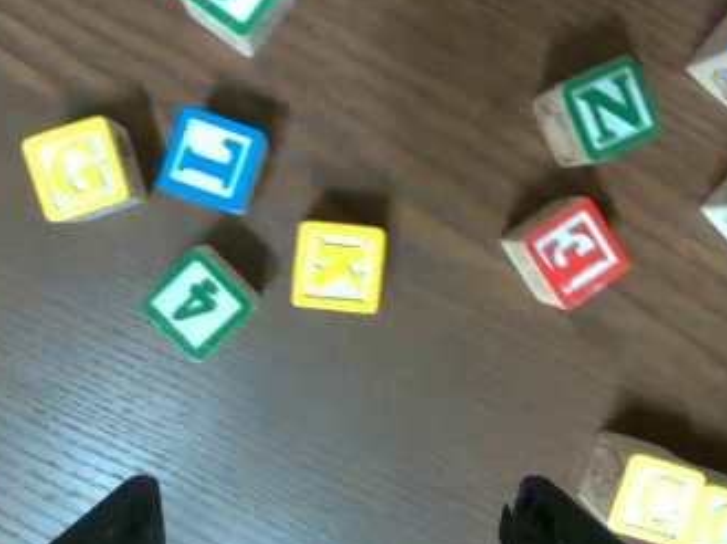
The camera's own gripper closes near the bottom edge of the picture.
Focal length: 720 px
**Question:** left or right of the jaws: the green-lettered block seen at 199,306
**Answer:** left

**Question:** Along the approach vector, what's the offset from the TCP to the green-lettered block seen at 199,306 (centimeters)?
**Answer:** 14.8

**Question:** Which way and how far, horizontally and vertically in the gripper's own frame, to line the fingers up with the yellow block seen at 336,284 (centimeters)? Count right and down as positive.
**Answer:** [0.3, 4.4]

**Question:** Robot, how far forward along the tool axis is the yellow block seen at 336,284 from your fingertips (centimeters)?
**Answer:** 15.2

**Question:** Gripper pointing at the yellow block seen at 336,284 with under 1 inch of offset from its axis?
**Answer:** nope

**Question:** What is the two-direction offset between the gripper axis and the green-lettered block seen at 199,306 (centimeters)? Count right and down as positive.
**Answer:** [-4.5, 5.1]

